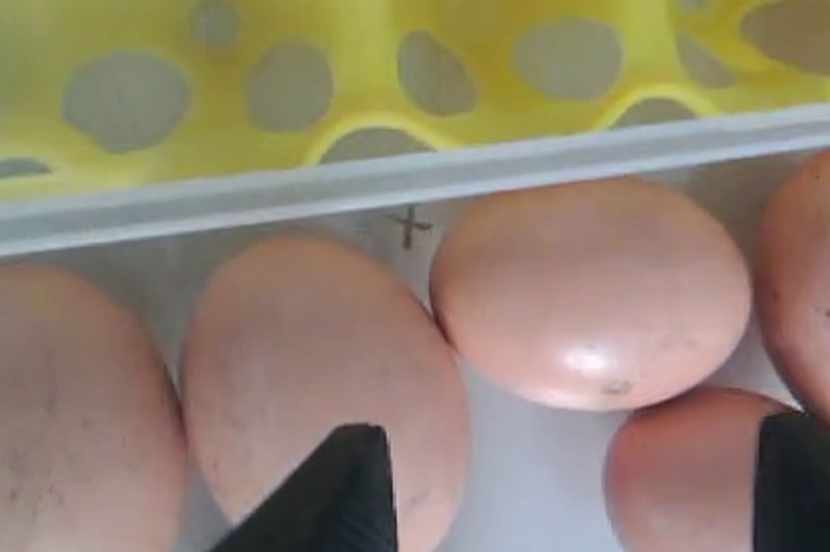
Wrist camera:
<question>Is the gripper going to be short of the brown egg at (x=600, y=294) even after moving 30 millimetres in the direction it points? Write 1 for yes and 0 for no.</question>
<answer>1</answer>
